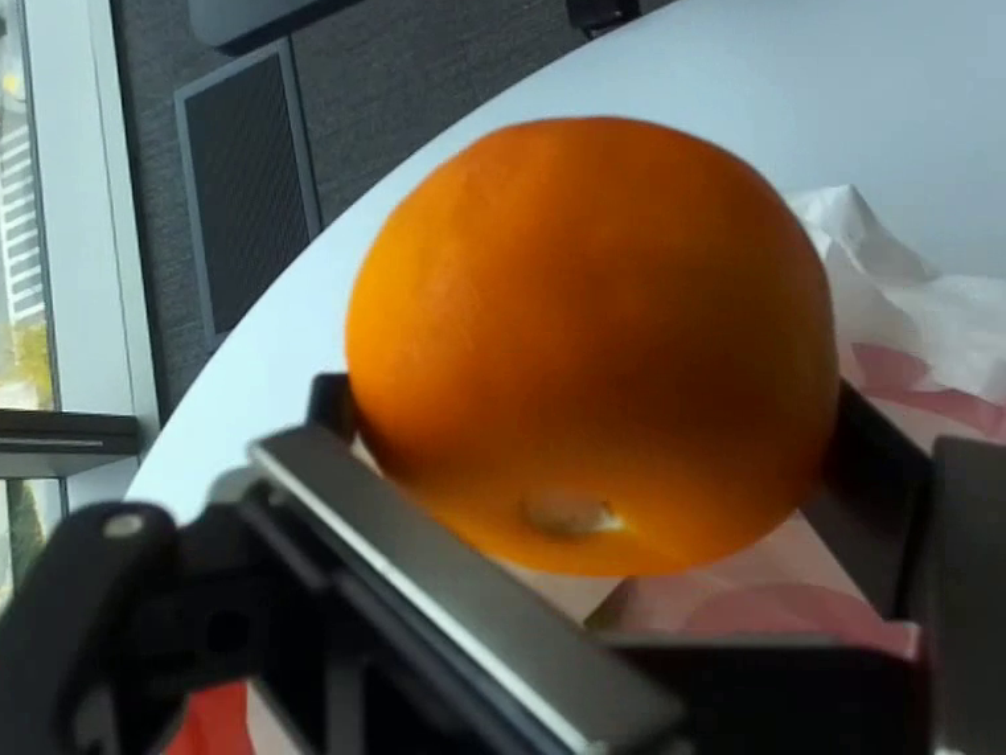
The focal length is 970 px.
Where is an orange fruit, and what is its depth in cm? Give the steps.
Pixel: (591, 340)
Edges: (347, 346), (833, 346)
Size in the image = 833 − 347 = 486 px
True size ≈ 6.7 cm
Distance = focal length × true size ÷ size in the image = 970 × 6.7 ÷ 486 = 13.4 cm
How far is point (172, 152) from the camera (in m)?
1.68
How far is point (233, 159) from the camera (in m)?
1.61
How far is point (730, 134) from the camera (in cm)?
39.3
